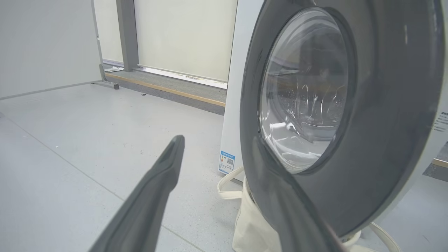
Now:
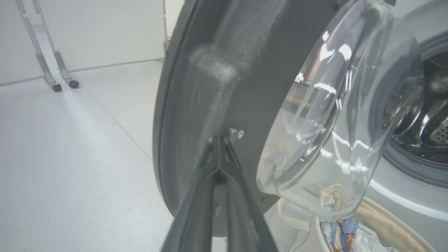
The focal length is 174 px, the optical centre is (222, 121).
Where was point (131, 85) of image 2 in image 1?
[63, 110]
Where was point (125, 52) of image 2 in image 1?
[55, 76]
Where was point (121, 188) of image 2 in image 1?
[59, 211]
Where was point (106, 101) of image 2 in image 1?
[34, 129]
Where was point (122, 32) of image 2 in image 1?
[50, 56]
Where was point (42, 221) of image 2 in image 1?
out of view
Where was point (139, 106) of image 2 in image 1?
[75, 130]
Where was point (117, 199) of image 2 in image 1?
[56, 223]
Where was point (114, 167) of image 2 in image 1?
[49, 192]
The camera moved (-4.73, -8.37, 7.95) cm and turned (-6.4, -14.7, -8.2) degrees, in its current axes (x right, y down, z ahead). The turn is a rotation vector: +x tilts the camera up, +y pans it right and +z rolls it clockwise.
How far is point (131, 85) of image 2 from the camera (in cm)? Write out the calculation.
In image 1: (63, 110)
Lens distortion: too large to triangulate
Depth by eye ≈ 134.0 cm
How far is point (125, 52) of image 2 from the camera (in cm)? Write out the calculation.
In image 1: (55, 76)
Lens distortion: too large to triangulate
Depth by eye ≈ 152.4 cm
